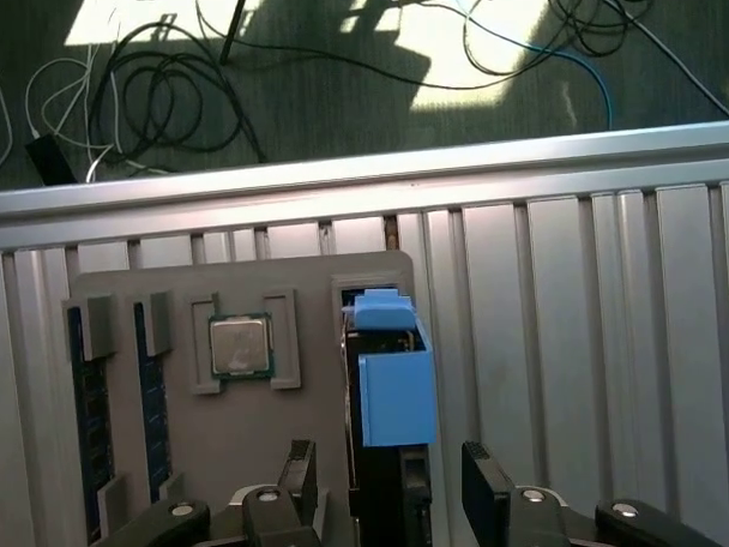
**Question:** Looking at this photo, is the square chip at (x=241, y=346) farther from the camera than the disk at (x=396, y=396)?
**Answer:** Yes.

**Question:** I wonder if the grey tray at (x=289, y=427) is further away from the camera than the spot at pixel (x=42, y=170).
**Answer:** No.

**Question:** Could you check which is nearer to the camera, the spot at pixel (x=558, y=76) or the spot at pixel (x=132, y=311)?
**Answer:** The spot at pixel (x=132, y=311).

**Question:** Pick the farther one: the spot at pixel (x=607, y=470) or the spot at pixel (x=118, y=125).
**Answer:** The spot at pixel (x=118, y=125).

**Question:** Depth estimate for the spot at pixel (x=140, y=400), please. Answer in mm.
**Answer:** 257 millimeters.

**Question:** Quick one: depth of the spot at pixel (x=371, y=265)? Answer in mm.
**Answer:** 282 millimeters.

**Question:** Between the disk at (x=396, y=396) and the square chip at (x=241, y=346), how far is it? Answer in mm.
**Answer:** 160 millimeters.

